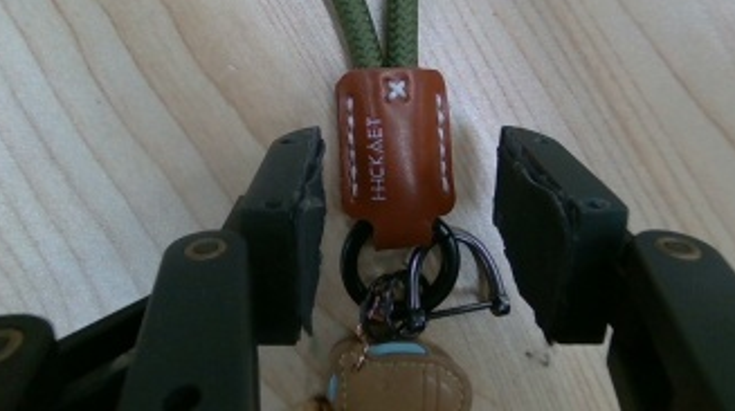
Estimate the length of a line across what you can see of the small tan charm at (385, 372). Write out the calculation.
True size ≈ 3.1 cm
Edges: (331, 372), (461, 372)
Size in pixels = 461 - 331 = 130 px
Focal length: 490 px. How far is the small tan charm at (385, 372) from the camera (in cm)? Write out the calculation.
Distance from the camera = focal length * true size / size in pixels = 490 * 3.1 / 130 = 11.7 cm
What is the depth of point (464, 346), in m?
0.122
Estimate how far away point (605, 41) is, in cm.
12.1
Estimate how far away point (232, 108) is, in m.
0.112
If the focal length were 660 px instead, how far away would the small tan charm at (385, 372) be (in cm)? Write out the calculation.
Distance from the camera = focal length * true size / size in pixels = 660 * 3.1 / 130 = 15.7 cm
